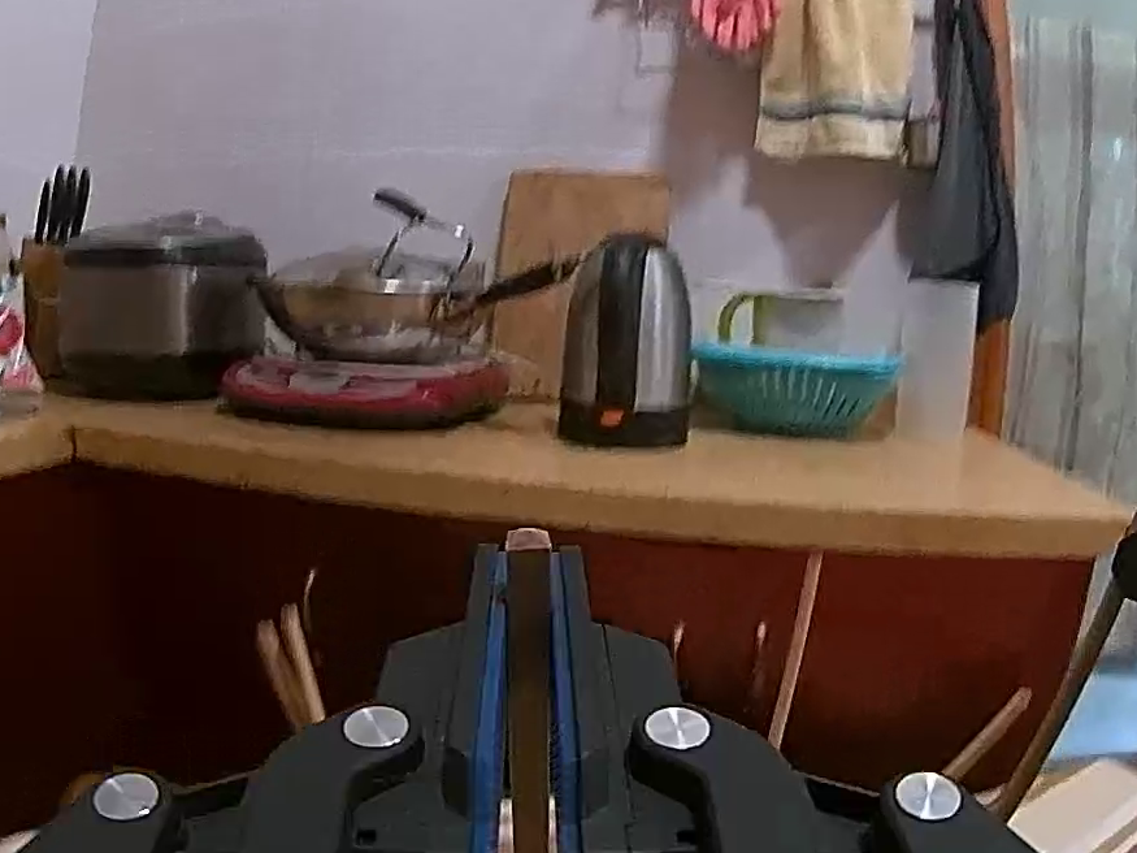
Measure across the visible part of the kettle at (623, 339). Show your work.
Actual size ≈ 13.5 cm
Edge pixels: (565, 337), (690, 342)
Size in pixels = sqrt((690 - 565)^2 + (342 - 337)^2) = 125 px
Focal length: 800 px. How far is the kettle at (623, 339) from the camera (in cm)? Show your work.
Distance = focal length * actual size / size in pixels = 800 * 13.5 / 125 = 86.4 cm
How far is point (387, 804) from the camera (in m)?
0.070
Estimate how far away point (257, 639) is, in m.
0.781
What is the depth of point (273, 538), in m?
0.763
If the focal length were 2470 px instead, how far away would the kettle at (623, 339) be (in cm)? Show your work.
Distance = focal length * actual size / size in pixels = 2470 * 13.5 / 125 = 266.8 cm
